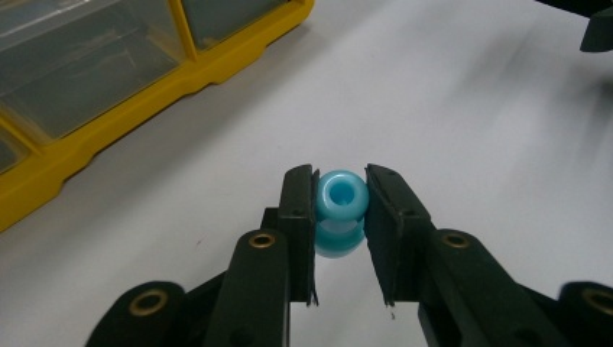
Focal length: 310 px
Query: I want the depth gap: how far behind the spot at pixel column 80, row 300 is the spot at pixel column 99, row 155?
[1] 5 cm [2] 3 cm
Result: [1]
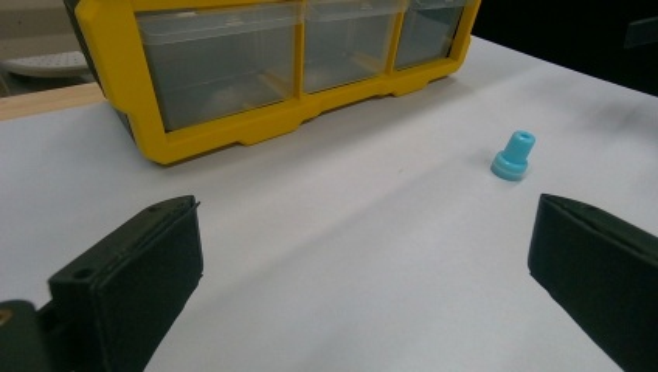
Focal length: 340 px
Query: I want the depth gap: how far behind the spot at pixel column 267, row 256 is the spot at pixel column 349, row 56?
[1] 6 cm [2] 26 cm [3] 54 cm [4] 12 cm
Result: [4]
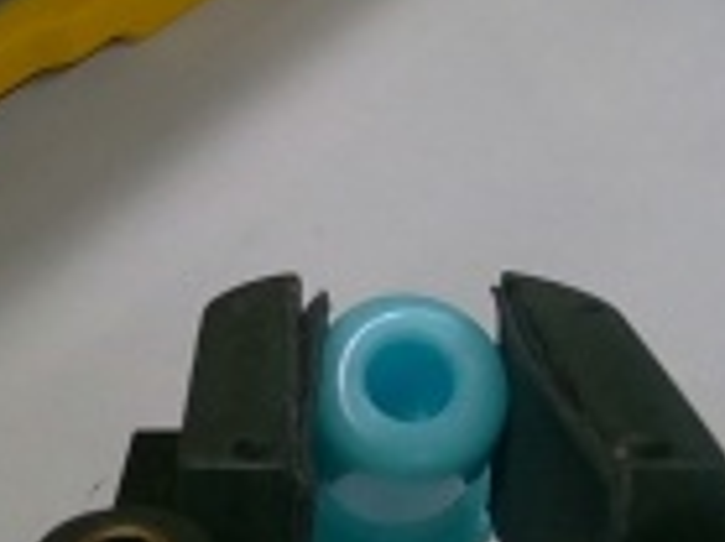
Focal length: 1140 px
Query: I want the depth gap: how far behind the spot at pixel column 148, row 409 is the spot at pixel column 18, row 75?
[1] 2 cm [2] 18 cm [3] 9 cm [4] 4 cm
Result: [4]
